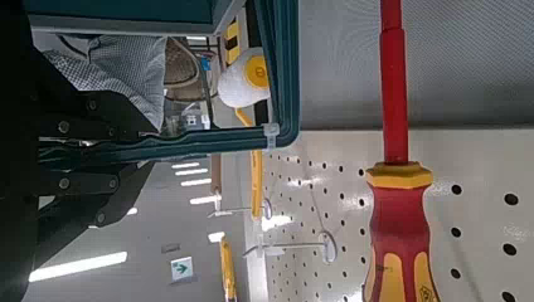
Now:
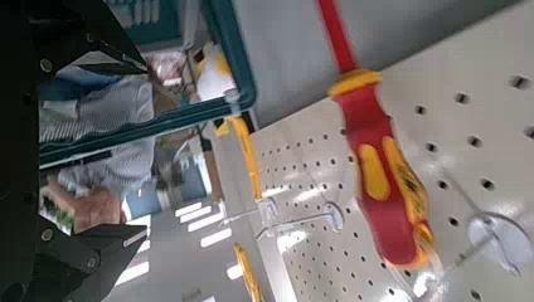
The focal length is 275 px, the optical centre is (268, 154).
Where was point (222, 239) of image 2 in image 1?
[210, 201]
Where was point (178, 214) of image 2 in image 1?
[174, 167]
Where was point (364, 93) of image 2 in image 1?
[408, 197]
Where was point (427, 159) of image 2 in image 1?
[447, 241]
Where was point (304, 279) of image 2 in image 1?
[280, 287]
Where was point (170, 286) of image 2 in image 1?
[152, 235]
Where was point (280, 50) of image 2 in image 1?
[317, 56]
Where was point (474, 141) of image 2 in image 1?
[509, 249]
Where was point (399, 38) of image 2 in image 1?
[456, 96]
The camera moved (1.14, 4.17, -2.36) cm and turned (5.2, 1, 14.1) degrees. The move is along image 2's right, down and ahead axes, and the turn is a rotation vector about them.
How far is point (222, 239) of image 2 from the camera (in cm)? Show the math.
Match in image 1: (210, 201)
Lens distortion: small
Corrected for the turn = (210, 201) rotated by (-5.2, -1, -14.1) degrees = (220, 241)
Parallax in x = 220 − 222 = -2 px, too small to triangulate
Estimated depth ≈ 373.7 cm
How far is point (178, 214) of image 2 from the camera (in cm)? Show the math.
Match in image 1: (174, 167)
Lens distortion: small
Corrected for the turn = (174, 167) rotated by (-5.2, -1, -14.1) degrees = (177, 216)
Parallax in y = 216 − 214 = 2 px, too small to triangulate
Estimated depth ≈ 394.2 cm
